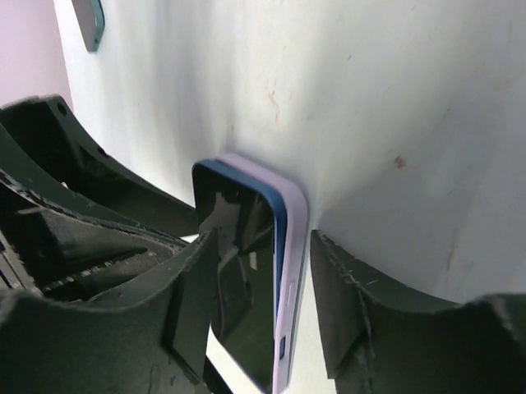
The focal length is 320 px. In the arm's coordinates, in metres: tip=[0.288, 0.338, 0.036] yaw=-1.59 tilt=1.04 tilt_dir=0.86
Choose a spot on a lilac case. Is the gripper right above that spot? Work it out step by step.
Lilac case: pixel (294, 200)
Where the gripper would land: (267, 234)
Offset right in the image ≈ 0.007 m
Offset up in the image ≈ 0.016 m
Image right, in the arm's axes = (cos(yaw), sin(yaw)) = (cos(-1.59), sin(-1.59)) = (-0.019, -1.000)
Image up, in the arm's axes = (-sin(yaw), cos(yaw)) = (1.000, -0.019)
Move = offset right · image right + offset up · image up = 0.007 · (-0.019, -1.000) + 0.016 · (1.000, -0.019) = (0.016, -0.007) m
Target = tip + move = (0.288, 0.338) + (0.016, -0.007) = (0.304, 0.331) m
Distance to move = √(0.016² + (-0.007)²) = 0.017 m
Lined up (within 0.02 m)? 0.017 < 0.02, so yes
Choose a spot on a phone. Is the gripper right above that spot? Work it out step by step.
Phone: pixel (236, 204)
Where the gripper would land: (267, 234)
Offset right in the image ≈ -0.025 m
Offset up in the image ≈ 0.009 m
Image right, in the arm's axes = (cos(yaw), sin(yaw)) = (cos(-1.59), sin(-1.59)) = (-0.019, -1.000)
Image up, in the arm's axes = (-sin(yaw), cos(yaw)) = (1.000, -0.019)
Move = offset right · image right + offset up · image up = -0.025 · (-0.019, -1.000) + 0.009 · (1.000, -0.019) = (0.009, 0.025) m
Target = tip + move = (0.288, 0.338) + (0.009, 0.025) = (0.297, 0.363) m
Distance to move = √(0.009² + 0.025²) = 0.027 m
Lined up (within 0.02 m)? 0.027 ≥ 0.02, so no
